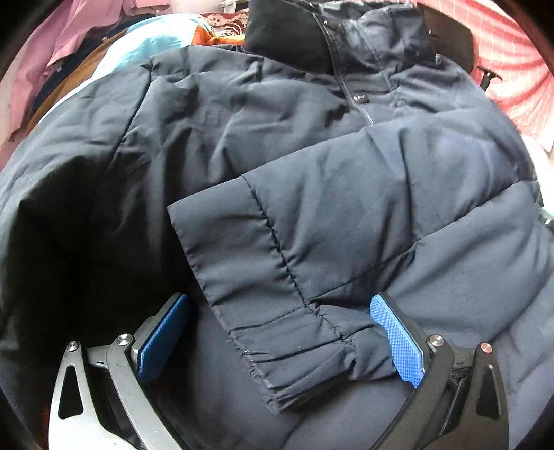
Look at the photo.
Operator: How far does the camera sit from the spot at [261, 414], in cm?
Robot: 7.4 centimeters
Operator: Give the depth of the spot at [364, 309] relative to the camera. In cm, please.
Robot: 10.2 centimeters
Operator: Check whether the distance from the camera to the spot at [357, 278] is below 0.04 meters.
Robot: no
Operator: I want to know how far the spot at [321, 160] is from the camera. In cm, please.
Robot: 10.2 centimeters
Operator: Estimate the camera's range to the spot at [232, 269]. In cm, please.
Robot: 9.1 centimeters
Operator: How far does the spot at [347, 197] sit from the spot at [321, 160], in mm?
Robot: 23 millimeters
